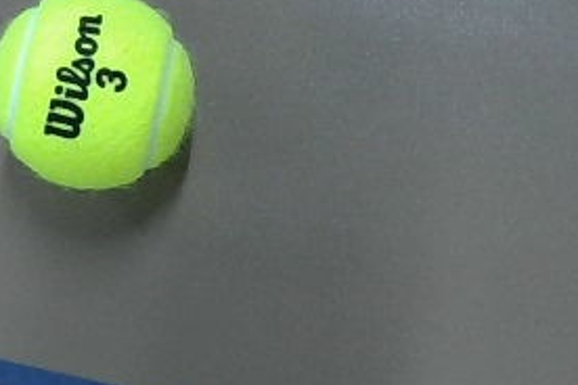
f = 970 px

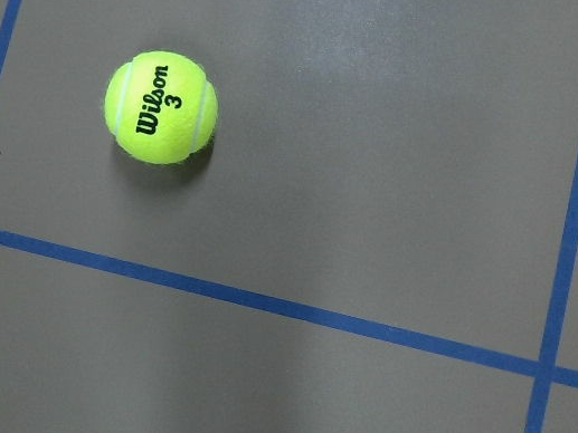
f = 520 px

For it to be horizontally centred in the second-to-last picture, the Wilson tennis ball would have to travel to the right.
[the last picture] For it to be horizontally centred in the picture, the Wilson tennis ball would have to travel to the right.
